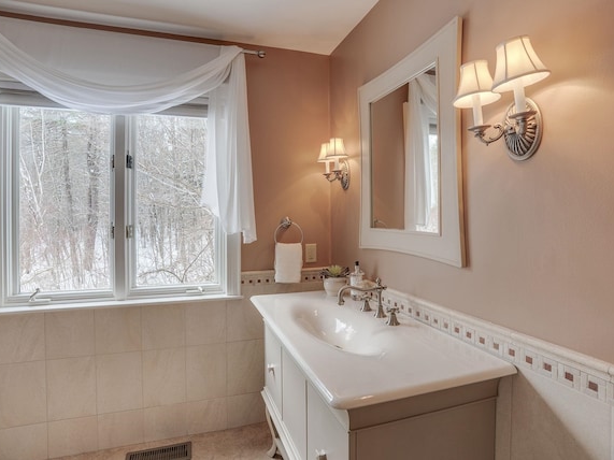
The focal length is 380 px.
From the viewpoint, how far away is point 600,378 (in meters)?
0.87

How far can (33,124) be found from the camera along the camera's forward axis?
204 centimetres

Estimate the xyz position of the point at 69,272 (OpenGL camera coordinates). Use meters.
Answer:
(-1.32, -0.24, -2.11)

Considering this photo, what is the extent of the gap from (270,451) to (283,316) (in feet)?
2.91

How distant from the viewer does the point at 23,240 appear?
2.03m

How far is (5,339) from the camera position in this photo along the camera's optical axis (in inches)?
77.1

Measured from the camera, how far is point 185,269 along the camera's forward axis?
2.29m

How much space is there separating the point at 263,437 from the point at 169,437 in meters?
0.55

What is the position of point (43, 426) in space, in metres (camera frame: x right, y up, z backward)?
(-1.41, -1.05, -2.02)

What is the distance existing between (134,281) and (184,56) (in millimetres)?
1320

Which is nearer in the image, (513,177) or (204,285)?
(513,177)

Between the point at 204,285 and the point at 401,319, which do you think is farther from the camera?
the point at 204,285

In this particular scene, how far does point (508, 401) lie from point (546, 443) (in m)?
0.13

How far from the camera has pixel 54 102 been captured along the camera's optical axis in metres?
2.02

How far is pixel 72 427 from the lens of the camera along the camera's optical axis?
206 centimetres

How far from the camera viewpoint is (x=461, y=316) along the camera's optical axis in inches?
51.0

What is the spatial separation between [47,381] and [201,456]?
0.91 meters

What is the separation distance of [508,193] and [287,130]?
154 centimetres

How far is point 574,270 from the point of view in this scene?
935 mm

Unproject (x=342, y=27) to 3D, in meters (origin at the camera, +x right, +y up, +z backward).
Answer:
(0.20, 1.14, -2.11)

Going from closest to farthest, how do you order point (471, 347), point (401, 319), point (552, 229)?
point (552, 229) → point (471, 347) → point (401, 319)

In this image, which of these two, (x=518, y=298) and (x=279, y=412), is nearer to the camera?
(x=518, y=298)

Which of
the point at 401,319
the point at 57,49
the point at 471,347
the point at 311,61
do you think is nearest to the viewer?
the point at 471,347
